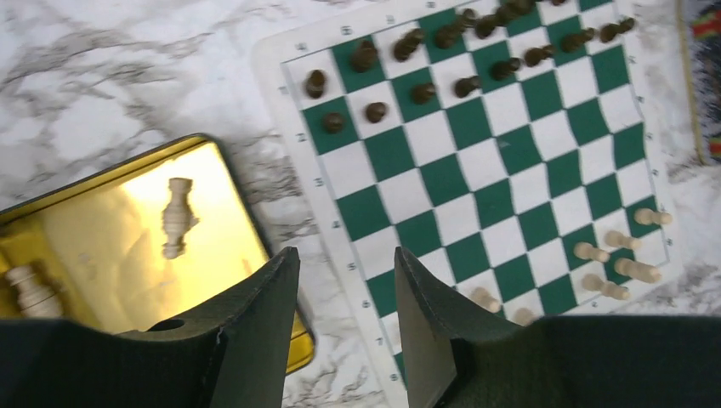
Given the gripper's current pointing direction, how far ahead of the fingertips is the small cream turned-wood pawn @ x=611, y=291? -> 6.9 cm
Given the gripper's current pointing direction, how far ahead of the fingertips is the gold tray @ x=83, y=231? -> 7.5 cm
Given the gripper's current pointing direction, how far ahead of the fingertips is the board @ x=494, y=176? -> 14.5 cm
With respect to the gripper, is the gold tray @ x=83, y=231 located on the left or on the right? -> left
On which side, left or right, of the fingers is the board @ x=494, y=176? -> right
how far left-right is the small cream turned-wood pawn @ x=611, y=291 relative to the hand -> right by 22.7 cm
